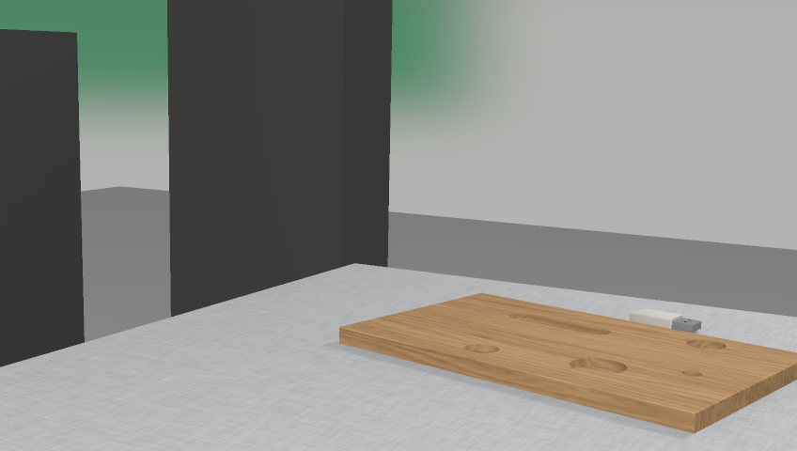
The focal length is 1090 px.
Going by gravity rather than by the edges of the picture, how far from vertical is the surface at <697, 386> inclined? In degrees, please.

about 90 degrees

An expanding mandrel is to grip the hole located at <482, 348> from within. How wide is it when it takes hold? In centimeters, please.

about 1.7 centimetres

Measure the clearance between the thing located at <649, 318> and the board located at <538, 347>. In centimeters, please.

about 2.5 centimetres

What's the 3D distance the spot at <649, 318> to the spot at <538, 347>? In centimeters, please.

about 10.9 centimetres

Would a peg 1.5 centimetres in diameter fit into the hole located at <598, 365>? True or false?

true

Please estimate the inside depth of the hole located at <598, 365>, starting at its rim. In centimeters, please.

about 0.4 centimetres

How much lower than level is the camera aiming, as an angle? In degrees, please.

about 9 degrees

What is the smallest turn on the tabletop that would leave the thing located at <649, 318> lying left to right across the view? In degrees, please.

about 39 degrees

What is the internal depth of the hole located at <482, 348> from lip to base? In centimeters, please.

about 0.4 centimetres

